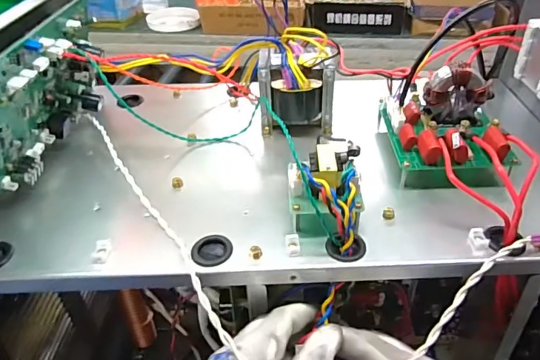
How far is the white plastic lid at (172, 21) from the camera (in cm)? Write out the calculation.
Edges: (145, 20), (200, 20)
True size ≈ 10.5 cm
Size in pixels = 200 − 145 = 55 px
Focal length ≈ 430 px
Depth = focal length × true size ÷ size in pixels = 430 × 10.5 ÷ 55 = 82.1 cm
